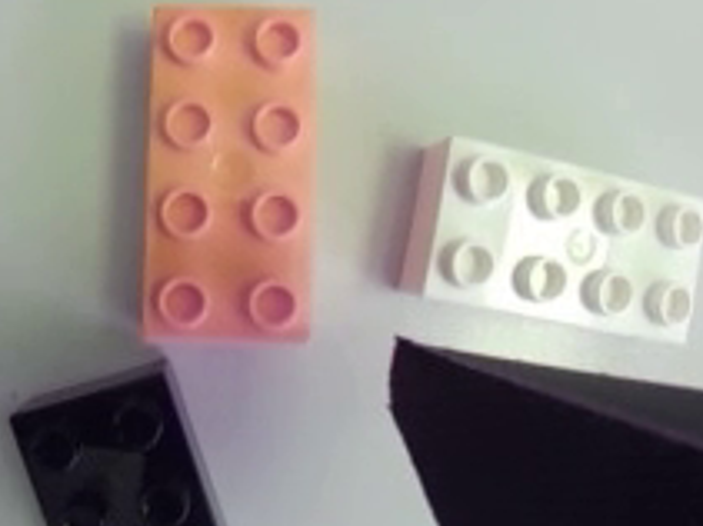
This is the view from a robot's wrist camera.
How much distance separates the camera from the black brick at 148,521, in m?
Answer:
0.133 m
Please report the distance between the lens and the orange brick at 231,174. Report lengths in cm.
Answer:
13.6 cm
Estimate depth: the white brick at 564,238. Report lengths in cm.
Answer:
14.8 cm
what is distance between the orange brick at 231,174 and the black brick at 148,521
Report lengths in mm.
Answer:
67 mm
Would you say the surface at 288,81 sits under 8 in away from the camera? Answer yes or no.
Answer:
Yes
